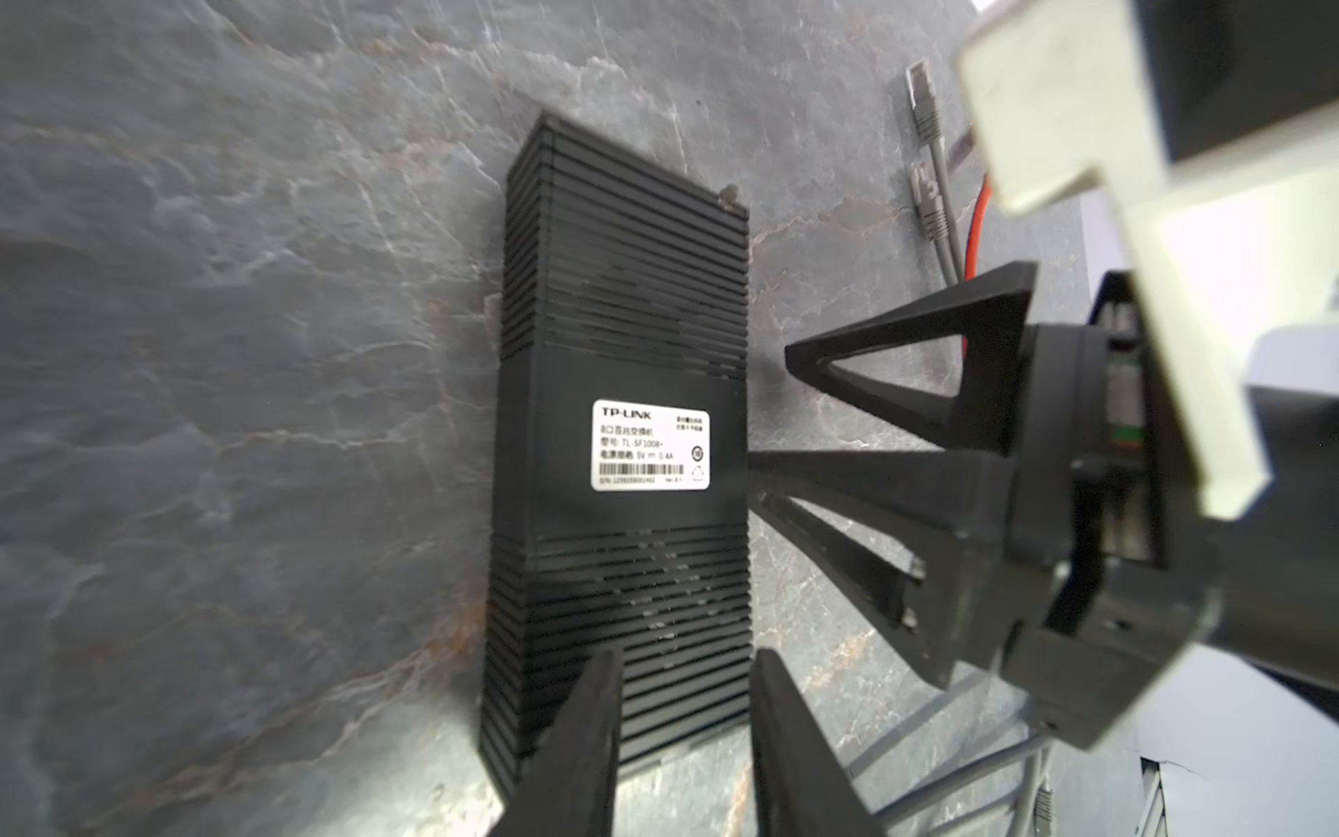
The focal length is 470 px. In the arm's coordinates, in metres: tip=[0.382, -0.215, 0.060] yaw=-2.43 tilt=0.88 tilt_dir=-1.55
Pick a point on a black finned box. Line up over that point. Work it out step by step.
Black finned box: pixel (621, 510)
Spot straight below the gripper: (626, 661)
Offset right in the image ≈ -0.003 m
Offset up in the image ≈ 0.032 m
Image right, in the arm's axes = (cos(yaw), sin(yaw)) = (cos(-2.43), sin(-2.43)) = (-0.757, -0.653)
Image up, in the arm's axes = (-sin(yaw), cos(yaw)) = (0.653, -0.757)
Move = offset right × image right + offset up × image up = -0.003 × (-0.757, -0.653) + 0.032 × (0.653, -0.757) = (0.023, -0.022) m
Goal = tip + move = (0.382, -0.215) + (0.023, -0.022) = (0.405, -0.237) m
Distance to move = √(0.023² + (-0.022)²) = 0.032 m
Lined up before moving (within 0.02 m)? 0.032 ≥ 0.02, so no
